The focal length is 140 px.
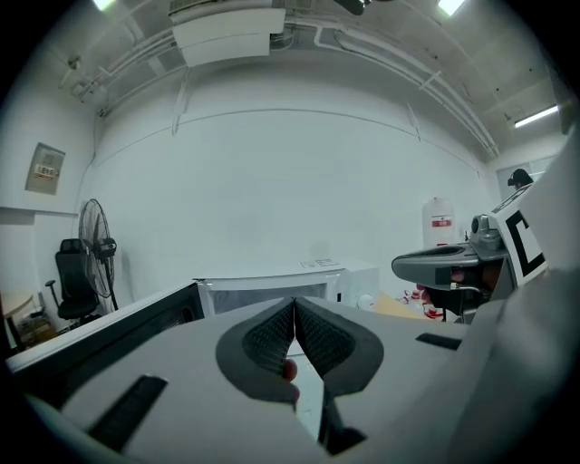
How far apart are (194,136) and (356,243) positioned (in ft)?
5.132

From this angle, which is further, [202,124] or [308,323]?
[202,124]

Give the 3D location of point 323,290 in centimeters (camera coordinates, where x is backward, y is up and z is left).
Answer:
(-31.6, -14.7, -7.9)

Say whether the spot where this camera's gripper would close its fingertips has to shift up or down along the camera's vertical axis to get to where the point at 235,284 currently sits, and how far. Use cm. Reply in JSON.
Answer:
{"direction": "down", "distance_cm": 6.1}

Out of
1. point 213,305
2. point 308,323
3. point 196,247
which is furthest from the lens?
point 196,247

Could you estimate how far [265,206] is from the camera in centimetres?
91.2

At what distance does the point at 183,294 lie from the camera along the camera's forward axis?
205 mm

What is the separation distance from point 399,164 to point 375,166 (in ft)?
1.085

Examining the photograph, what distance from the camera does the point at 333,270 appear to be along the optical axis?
297 millimetres

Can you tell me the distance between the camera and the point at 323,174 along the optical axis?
96.0 centimetres

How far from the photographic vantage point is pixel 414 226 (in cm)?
105.7

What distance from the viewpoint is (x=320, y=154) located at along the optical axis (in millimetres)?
962

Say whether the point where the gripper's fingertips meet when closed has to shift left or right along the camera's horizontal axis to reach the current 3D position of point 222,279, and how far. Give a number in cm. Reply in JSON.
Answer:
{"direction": "left", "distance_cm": 15.6}

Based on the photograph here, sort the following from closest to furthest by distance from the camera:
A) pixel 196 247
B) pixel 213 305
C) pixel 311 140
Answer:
pixel 213 305 < pixel 196 247 < pixel 311 140

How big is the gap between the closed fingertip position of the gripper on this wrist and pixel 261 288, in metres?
0.197

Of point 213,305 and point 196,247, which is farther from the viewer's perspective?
point 196,247

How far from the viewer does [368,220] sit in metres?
0.995

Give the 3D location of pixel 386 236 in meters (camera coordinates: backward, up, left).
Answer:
(-1.012, -0.051, -0.800)

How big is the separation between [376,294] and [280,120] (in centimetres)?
127.5

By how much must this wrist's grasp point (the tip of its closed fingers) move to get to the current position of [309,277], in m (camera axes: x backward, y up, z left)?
(-0.180, -0.050, -0.032)

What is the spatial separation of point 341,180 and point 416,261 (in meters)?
0.989

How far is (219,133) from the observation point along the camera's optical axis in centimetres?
87.8

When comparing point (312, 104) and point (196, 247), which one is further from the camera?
point (312, 104)

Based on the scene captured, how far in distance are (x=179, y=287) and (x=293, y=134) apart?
45.56 inches

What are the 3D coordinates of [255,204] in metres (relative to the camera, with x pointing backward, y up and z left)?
(-0.904, 0.181, 0.244)

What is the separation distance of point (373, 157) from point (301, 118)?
2.333ft

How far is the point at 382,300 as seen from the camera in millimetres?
528
